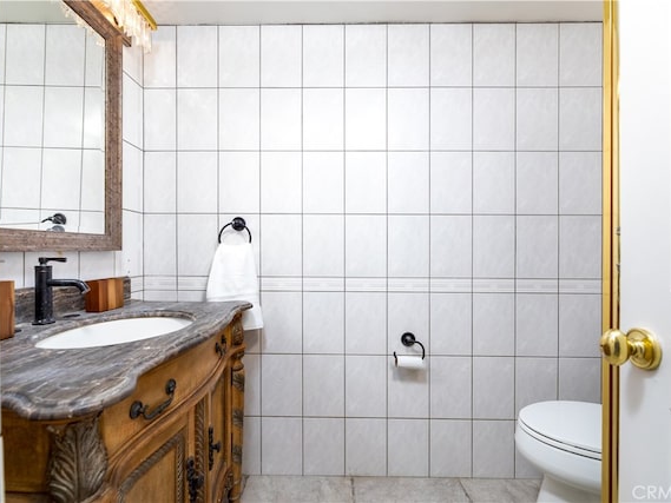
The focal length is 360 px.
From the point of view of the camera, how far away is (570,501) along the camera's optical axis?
1247 mm

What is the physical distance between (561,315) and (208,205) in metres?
1.72

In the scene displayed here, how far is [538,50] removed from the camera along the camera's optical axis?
1.66m

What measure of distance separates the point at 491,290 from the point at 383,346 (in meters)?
0.56

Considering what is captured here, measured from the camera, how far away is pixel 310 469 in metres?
1.68

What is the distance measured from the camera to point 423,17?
1624 millimetres

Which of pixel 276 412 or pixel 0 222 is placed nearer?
pixel 0 222

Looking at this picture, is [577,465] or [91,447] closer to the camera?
[91,447]

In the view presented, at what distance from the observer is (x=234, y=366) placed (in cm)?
141

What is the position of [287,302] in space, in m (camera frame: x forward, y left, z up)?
(1.67, 0.23, -0.24)

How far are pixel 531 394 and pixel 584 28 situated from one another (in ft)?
5.56

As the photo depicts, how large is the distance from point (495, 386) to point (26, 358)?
5.66ft

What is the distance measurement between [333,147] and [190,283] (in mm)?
917

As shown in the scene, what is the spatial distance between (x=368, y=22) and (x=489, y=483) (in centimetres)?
218

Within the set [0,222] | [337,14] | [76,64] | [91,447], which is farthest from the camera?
[337,14]

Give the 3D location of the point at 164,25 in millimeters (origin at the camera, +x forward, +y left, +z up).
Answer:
(1652, 794, 1052)

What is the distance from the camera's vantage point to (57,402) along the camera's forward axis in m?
0.50

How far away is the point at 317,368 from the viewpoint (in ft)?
5.51

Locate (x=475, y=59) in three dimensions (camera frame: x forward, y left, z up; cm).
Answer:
(166, -64, 88)

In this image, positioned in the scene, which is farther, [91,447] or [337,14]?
[337,14]

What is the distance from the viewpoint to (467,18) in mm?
1633

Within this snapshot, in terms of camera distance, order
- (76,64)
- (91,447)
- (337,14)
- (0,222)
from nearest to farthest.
(91,447) < (0,222) < (76,64) < (337,14)

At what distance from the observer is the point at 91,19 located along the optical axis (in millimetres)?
1300
